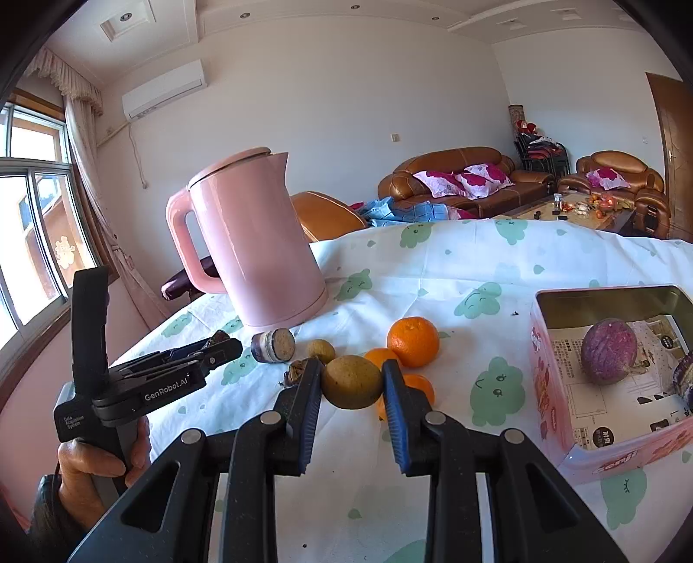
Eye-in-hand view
Camera-to-surface at (406, 235) range? Measure in meters. No need to be exact. Tell me briefly. Answer: 0.36 m or so.
Tell me how far into the scene the surface at (188, 342) sits, measured from the camera. Measure in meters. No need to be exact. Answer in a sentence. Answer: It's roughly 0.37 m from the lens.
How far is it from the surface at (499, 170) over to the surface at (420, 179)? Measure in meters. No need to be exact. Answer in a sentence. Answer: That's roughly 1.14 m.
Of the surface at (315, 317) and the surface at (420, 179), which lies nearer to the camera? Tell me briefly. Answer: The surface at (315, 317), I think.
How far is it from the surface at (188, 342) over to the surface at (315, 317)? Measure in meters. No need to be exact. Answer in a sentence. Answer: My estimate is 0.22 m.
I'd like the distance from the camera to the surface at (360, 465). Measure in meters. No need to be exact. Tell me briefly. Answer: Estimated at 0.16 m.
How distant is the surface at (406, 235) from the surface at (438, 198)? Measure in meters. No need to be exact. Answer in a sentence. Answer: My estimate is 1.94 m.
Tell me the distance from the camera to the surface at (499, 170). Measure in meters. No need to be exact. Tell me briefly. Answer: Looks like 2.46 m.
